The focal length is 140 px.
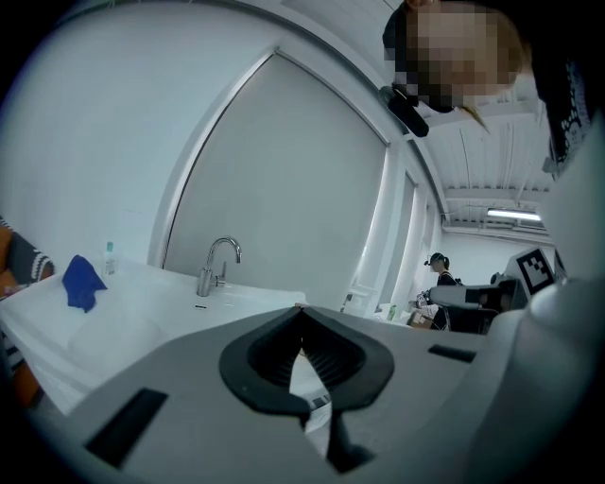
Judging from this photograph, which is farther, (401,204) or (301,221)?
(401,204)

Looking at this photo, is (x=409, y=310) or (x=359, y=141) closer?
(x=359, y=141)

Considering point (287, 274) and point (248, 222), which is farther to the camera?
point (287, 274)

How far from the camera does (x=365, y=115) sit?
122.3 centimetres

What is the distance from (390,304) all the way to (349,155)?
2135 millimetres

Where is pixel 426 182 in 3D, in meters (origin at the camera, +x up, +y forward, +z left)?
(1.037, 1.984, -2.261)

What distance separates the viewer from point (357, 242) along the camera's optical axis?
1.335 metres

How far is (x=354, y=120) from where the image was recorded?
1.164m

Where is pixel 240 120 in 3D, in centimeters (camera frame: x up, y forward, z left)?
(71.8, 66.9, 36.2)

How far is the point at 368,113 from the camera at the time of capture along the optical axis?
3.941 ft

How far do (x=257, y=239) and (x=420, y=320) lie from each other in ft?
10.352

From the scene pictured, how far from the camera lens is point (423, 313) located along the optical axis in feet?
6.625

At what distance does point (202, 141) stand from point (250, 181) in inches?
13.90

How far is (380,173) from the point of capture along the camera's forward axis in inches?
57.41

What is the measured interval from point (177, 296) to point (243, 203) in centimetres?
55.4

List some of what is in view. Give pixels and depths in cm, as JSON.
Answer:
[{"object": "curved chrome tap", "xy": [203, 282], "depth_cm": 48.0}]

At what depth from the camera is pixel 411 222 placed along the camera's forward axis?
6.749ft

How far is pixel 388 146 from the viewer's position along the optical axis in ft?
4.918
